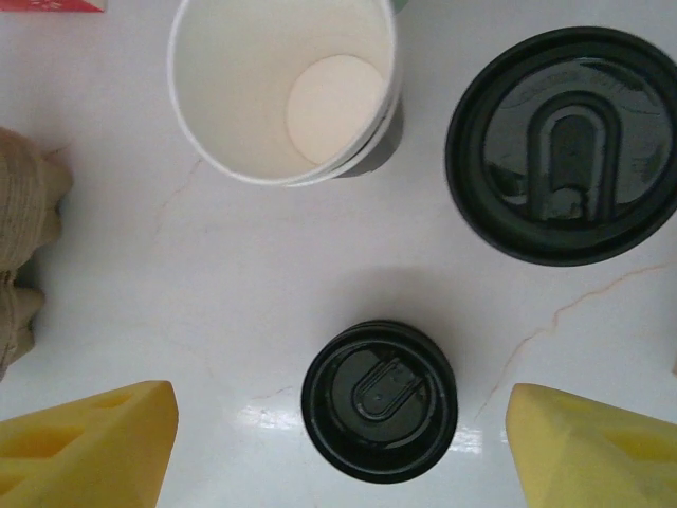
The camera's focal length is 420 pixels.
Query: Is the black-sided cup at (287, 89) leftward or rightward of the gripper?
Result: I'd say left.
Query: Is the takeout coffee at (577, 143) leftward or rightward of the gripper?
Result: I'd say right.
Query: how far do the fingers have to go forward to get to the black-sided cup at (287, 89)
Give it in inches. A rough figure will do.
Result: About 7 in, forward only.
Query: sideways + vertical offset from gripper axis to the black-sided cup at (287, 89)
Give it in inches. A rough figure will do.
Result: Move 1 in left and 2 in up.
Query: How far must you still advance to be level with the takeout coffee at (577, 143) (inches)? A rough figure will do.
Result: About 3 in.
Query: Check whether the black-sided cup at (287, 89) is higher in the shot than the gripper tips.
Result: Yes.
